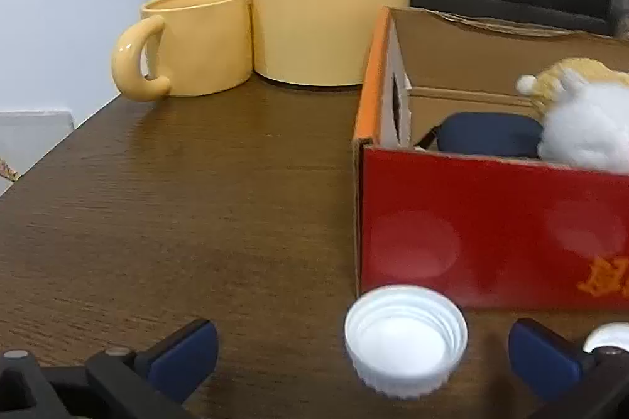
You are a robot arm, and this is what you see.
If the wrist rolled 180 degrees so the camera is upside down, would the white bottle cap at 404,341 show up to the right or left of the white plush toy? -> right
If you edit the photo so the white bottle cap at 404,341 and the white plush toy trade places, would the white plush toy then be on the left or right of the white bottle cap at 404,341? -> left
Scanning this photo from bottom to top, which do you reach first, the white plush toy or the white bottle cap at 404,341? -> the white bottle cap
